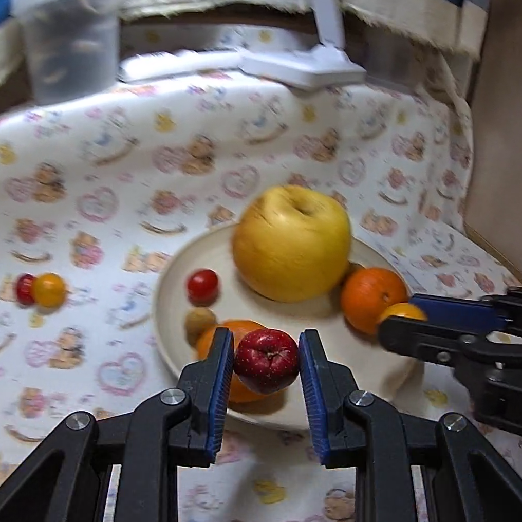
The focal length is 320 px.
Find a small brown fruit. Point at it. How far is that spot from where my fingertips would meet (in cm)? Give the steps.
Where the fingertips would meet: pixel (261, 338), depth ~ 13.1 cm
Small brown fruit: pixel (198, 322), depth ~ 20.0 cm
Ahead = object depth - fingertip depth = 20.0 - 13.1 = 6.9 cm
Right of the fingertips ~ -4.1 cm
Down from the fingertips ~ 0.9 cm
Total distance = sqrt(ahead**2 + right**2 + down**2) = sqrt(6.9**2 + (-4.1)**2 + 0.9**2) = 8.1 cm
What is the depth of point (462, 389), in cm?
18.9
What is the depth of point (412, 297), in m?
0.164
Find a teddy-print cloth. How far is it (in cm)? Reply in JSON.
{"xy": [58, 200], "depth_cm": 22.4}
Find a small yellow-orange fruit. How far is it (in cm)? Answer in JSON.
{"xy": [404, 311], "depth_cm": 15.0}
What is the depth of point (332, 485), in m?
0.141
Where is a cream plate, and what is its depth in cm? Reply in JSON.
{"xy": [372, 375], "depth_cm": 19.4}
